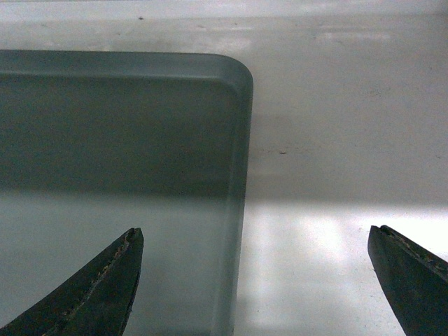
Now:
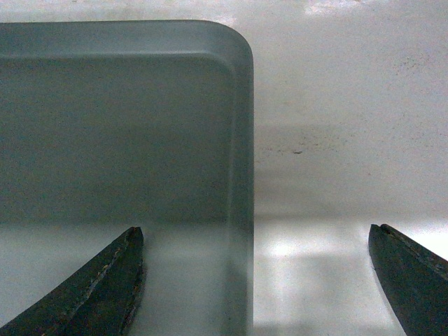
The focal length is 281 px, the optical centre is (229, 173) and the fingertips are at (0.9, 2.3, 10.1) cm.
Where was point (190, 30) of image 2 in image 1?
[207, 61]
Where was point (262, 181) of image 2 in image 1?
[253, 173]
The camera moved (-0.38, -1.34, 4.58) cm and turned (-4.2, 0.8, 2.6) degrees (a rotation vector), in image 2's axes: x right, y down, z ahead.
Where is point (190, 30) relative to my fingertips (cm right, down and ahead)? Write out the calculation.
Same point in image 1: (207, 61)
Lens distortion: small
Without the rotation = (207, 61) rotated by (4.2, -0.8, -2.6) degrees = (197, 37)
Shift in x = 197 - 190 = 7 px, too small to triangulate
Estimated depth ≈ 15.3 cm
Right of the camera = (x - centre x) · depth / focal length = (190 - 229) · 15.3 / 281 = -2.1 cm
Down from the camera = (y - centre y) · depth / focal length = (30 - 173) · 15.3 / 281 = -7.8 cm
From the fingertips = (right, down, depth) - fingertips = (-2.1, -7.8, 15.3) - (0.9, 2.3, 10.1) = (-3.0, -10.1, 5.2) cm
Between the fingers? no
